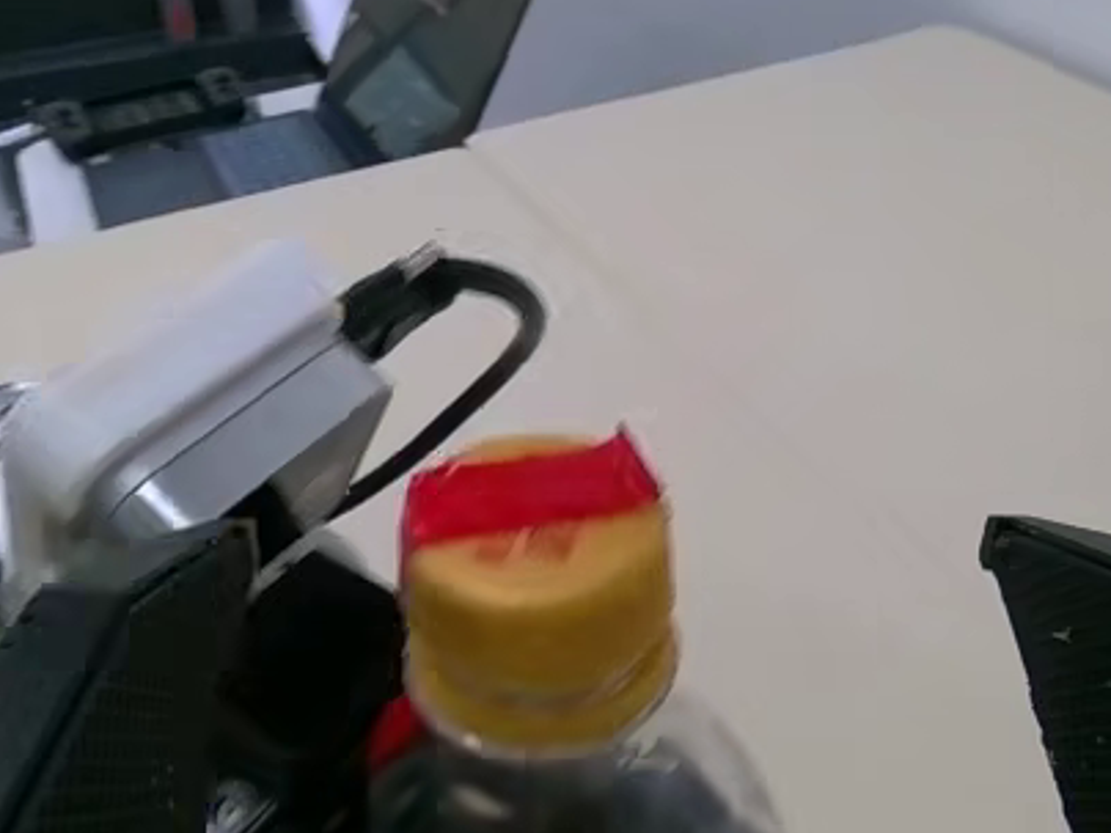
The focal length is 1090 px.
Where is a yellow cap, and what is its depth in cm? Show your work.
Position in the image: (537, 570)
Opposite edges: (526, 439), (549, 757)
Apparent span = √((549 − 526)² + (757 − 439)²) = 319 px
Actual span ≈ 3.4 cm
Distance = focal length × actual span ÷ apparent span = 1090 × 3.4 ÷ 319 = 11.6 cm
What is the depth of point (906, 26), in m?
0.810
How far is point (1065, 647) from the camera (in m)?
0.090
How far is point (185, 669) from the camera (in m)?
0.085
